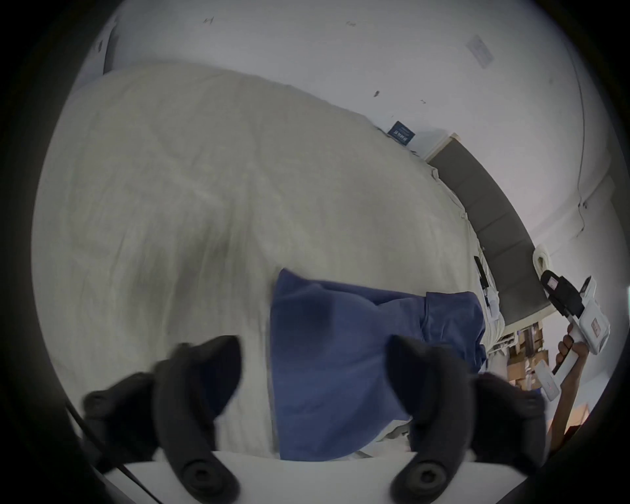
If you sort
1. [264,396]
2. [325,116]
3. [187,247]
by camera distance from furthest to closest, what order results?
[325,116] > [187,247] > [264,396]

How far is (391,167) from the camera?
0.544m

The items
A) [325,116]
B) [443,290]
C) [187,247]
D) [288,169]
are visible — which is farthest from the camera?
[325,116]

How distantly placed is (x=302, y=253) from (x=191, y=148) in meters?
0.225

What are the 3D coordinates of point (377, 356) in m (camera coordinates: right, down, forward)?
(0.071, 0.119, 0.184)

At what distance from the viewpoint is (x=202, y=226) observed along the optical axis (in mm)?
169

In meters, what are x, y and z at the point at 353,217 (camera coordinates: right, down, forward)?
(0.062, -0.058, 0.299)

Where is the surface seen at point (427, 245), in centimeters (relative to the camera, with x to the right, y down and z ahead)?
(27.5, -1.7, 40.3)

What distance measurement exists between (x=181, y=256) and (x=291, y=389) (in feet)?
0.519

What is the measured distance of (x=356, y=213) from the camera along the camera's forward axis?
1.014 feet

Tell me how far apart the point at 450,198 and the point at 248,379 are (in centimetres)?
114.2

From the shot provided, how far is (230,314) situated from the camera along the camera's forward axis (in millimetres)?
146

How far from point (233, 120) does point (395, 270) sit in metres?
0.408

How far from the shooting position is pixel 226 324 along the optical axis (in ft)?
0.461

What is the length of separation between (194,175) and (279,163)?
0.136 metres

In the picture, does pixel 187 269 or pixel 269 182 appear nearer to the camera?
pixel 187 269

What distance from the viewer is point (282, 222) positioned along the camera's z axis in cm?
22.3

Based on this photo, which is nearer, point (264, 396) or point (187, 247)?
point (264, 396)

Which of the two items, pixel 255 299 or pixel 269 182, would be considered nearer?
pixel 255 299

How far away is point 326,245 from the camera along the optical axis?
0.791ft

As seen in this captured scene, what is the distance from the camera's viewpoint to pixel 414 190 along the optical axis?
1.778ft

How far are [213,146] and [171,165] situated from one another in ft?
0.241

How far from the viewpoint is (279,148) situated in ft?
0.968
